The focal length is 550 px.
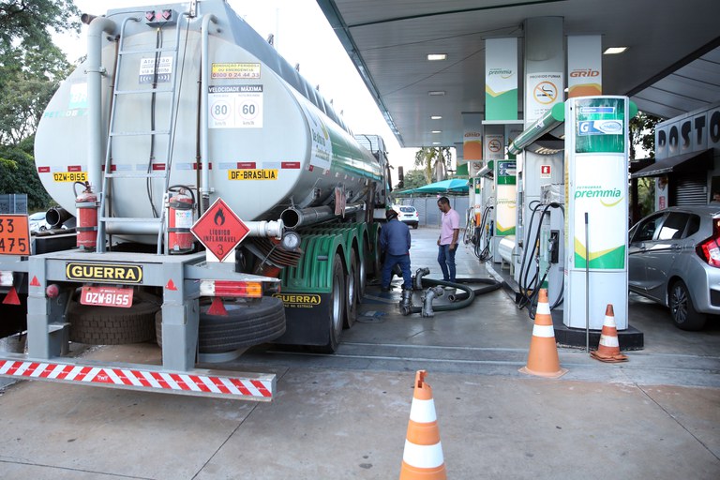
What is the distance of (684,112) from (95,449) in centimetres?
1977

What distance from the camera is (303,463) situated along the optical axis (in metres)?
3.77

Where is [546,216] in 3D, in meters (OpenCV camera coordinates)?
(2.69, -0.35, 7.99)

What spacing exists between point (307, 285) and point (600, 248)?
339 centimetres

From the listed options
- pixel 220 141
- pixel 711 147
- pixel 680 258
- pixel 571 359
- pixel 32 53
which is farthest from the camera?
pixel 32 53

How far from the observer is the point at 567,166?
663 cm

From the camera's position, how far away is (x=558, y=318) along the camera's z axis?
7.16m

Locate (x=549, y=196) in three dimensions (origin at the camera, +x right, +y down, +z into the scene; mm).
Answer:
(2766, -635, 8062)

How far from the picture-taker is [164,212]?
463 centimetres

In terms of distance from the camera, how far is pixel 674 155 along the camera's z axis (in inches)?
672

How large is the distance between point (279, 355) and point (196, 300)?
7.44ft

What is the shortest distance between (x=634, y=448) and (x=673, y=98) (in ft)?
57.1

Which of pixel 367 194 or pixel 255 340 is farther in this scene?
pixel 367 194

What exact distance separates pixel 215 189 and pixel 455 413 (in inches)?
112

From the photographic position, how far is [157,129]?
5.00 metres

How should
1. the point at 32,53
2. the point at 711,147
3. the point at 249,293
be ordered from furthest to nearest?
the point at 32,53
the point at 711,147
the point at 249,293

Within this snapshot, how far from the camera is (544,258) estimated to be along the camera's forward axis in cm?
813

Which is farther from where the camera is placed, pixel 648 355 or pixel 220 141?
pixel 648 355

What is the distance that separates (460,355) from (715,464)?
2.92 m

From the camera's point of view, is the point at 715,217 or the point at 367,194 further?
the point at 367,194

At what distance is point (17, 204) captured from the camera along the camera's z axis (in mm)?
23984

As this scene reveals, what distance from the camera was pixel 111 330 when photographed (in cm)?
456

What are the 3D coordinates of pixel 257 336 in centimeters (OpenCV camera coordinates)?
(-81, 76, 436)
